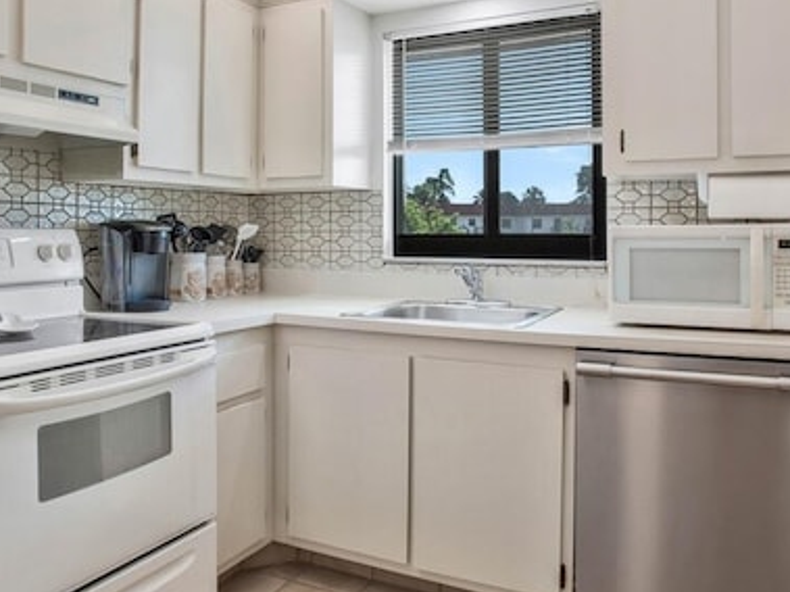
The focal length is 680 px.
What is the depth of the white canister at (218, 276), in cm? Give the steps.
Endpoints: (216, 254), (217, 298)
Physical size ≈ 18.2 cm
Size in the image = √((217 − 216)² + (298 − 254)²) = 44 px
Distance = focal length × physical size / size in the image = 680 × 18.2 / 44 = 281.3 cm
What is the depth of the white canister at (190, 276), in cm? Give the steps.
Endpoints: (190, 252), (190, 301)
Physical size ≈ 19.0 cm
Size in the image = 301 − 252 = 49 px
Distance = focal length × physical size / size in the image = 680 × 19.0 / 49 = 263.7 cm
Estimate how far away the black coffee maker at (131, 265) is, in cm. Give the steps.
Endpoints: (135, 220), (135, 312)
Physical size ≈ 31.1 cm
Size in the image = 312 − 220 = 92 px
Distance = focal length × physical size / size in the image = 680 × 31.1 / 92 = 229.9 cm
